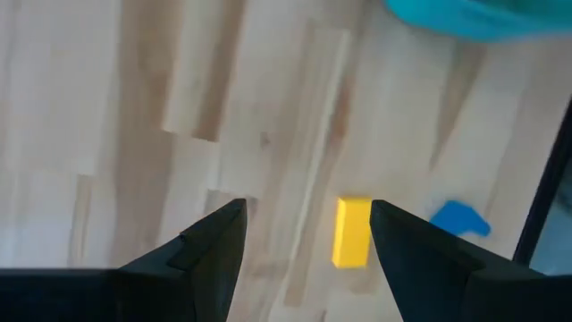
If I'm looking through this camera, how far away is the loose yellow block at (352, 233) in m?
0.25 m
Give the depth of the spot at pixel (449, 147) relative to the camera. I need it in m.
0.27 m
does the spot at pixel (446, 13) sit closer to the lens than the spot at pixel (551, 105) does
yes
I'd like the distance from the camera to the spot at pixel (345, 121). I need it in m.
0.25 m
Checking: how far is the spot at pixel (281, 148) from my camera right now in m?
0.25 m
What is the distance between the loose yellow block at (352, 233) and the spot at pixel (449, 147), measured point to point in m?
0.12 m
